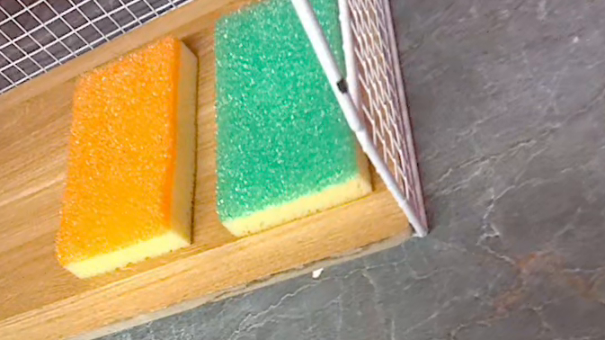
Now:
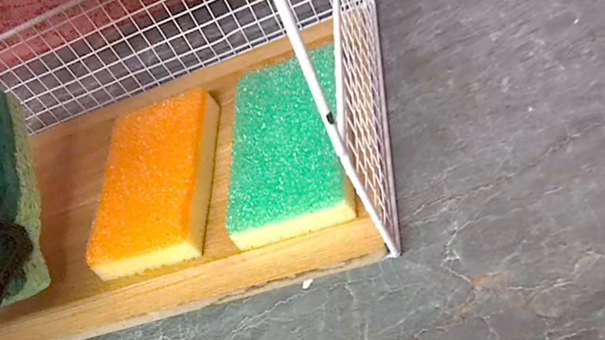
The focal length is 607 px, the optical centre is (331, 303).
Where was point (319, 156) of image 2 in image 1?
[323, 118]
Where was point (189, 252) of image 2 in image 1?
[175, 242]
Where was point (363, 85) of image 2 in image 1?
[369, 24]
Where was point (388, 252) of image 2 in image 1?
[413, 232]
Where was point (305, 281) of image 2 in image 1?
[315, 271]
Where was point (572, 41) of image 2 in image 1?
out of view
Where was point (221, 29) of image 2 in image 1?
out of view
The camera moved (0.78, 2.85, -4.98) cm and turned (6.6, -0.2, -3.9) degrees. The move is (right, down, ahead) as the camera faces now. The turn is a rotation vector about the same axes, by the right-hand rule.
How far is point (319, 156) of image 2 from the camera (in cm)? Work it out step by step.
Same point in image 1: (323, 118)
Lens distortion: small, but non-square pixels can throw off triangulation
Estimated depth ≈ 32.3 cm
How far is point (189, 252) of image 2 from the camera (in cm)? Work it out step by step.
Same point in image 1: (175, 242)
Lens distortion: small
Without the rotation = (175, 242) rotated by (-6.6, 0.2, 3.9) degrees = (180, 302)
Disparity in y = 302 - 252 = 50 px
Pixels from centre = 302 - 303 = -1 px
Depth = (focal length · move down - pixels from centre · move ahead) / disparity = (607 · 2.85 - (-1) · (-4.98)) / 50 = (1729.95 - 4.98) / 50 = 1724.97 / 50 = 34.5 cm
